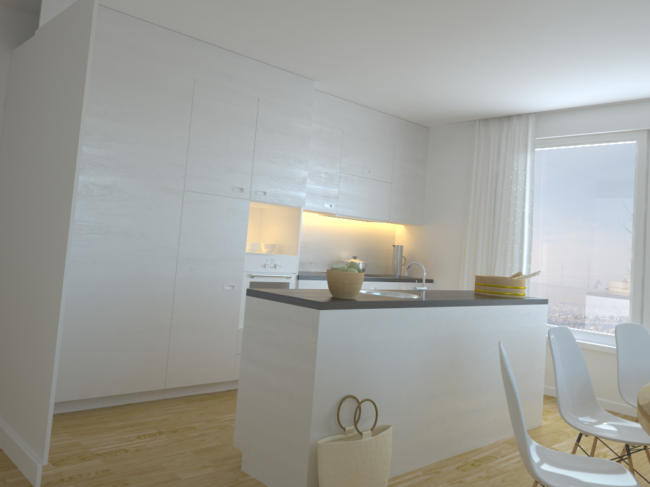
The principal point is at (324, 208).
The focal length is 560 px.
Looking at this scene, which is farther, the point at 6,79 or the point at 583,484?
the point at 6,79

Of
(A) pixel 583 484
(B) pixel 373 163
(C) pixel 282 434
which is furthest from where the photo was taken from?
(B) pixel 373 163

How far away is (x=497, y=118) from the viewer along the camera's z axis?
5.89m

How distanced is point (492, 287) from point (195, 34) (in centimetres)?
290

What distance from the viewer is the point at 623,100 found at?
4944 millimetres

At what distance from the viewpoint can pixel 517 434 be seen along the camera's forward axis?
77.8 inches

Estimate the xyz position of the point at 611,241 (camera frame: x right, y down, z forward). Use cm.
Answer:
(259, 30, 508)

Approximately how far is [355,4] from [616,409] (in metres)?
4.01

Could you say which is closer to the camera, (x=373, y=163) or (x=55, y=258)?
(x=55, y=258)

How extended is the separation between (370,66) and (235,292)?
6.96 ft

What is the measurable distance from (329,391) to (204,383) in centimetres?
201

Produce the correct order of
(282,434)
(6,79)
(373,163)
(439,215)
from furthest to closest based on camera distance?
1. (439,215)
2. (373,163)
3. (6,79)
4. (282,434)

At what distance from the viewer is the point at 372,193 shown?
591 cm

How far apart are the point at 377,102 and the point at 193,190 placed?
2.27 metres

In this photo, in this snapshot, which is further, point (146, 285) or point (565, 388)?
point (146, 285)

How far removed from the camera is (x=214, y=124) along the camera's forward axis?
4353mm

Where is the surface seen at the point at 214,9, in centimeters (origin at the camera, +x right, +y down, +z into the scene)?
(-73, -130, 368)

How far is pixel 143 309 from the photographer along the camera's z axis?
13.0ft

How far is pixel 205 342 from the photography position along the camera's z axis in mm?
4305

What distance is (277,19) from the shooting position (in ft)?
12.3

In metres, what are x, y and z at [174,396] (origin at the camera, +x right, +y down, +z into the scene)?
(-1.13, 1.42, 4.23)

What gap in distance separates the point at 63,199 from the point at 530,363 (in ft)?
10.9

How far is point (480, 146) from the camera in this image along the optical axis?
19.7 feet
